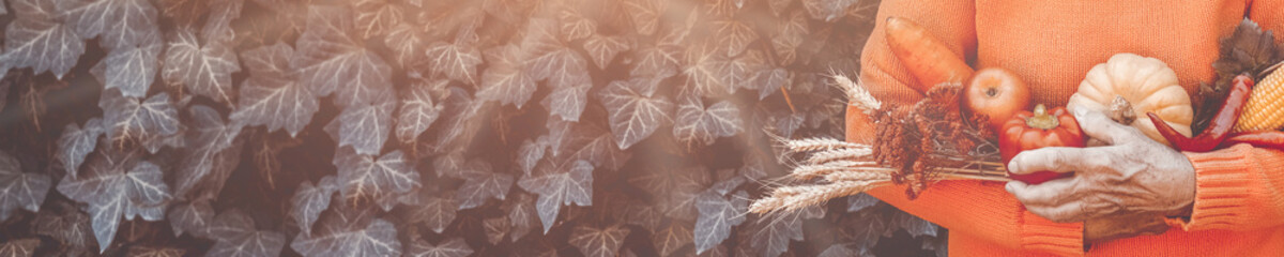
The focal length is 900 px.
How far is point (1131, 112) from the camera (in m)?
0.92
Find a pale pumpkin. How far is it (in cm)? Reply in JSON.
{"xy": [1136, 92], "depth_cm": 92.4}
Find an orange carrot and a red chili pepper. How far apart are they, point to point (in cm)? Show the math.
Orange carrot: at (925, 54), depth ≈ 99.6 cm
Red chili pepper: at (1216, 122), depth ≈ 89.7 cm
Difference in the image plane ≈ 27.1 cm
Depth difference = 99.6 - 89.7 = 9.9 cm
Total distance = √(difference in the image plane² + depth difference²) = √(27.1² + 9.9²) = 28.9 cm
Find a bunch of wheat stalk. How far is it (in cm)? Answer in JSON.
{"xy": [891, 153], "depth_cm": 93.9}
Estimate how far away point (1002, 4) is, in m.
1.03
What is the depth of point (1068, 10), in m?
0.99
